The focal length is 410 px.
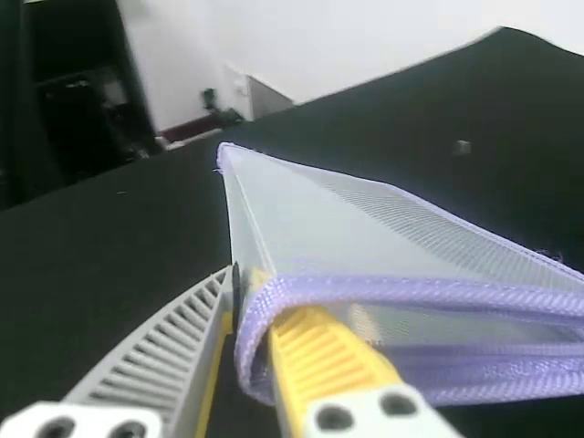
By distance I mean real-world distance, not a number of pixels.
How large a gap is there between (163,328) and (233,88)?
1496 millimetres

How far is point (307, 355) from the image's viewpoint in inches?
3.77

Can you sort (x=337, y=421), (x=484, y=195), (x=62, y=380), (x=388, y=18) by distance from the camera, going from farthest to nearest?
(x=388, y=18) > (x=484, y=195) > (x=62, y=380) > (x=337, y=421)

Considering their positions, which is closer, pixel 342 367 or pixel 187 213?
pixel 342 367

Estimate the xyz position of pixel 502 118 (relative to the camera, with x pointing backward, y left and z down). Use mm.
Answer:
(-459, -244, -105)

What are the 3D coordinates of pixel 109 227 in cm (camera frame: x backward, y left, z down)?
(-36.5, 15.1, 1.3)

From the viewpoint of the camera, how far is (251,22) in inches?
49.39

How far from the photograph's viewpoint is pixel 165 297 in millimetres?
301

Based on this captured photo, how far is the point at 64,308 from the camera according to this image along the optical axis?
299mm

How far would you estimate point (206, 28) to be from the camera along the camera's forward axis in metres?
1.454

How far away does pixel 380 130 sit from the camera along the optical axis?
456 mm

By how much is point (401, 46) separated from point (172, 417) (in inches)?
36.70

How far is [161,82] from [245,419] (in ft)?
4.556

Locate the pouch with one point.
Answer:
(365, 228)

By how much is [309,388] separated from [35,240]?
34.8 centimetres

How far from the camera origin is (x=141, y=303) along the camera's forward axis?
299 millimetres

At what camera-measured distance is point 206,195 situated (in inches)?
15.40

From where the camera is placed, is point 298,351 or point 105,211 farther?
point 105,211
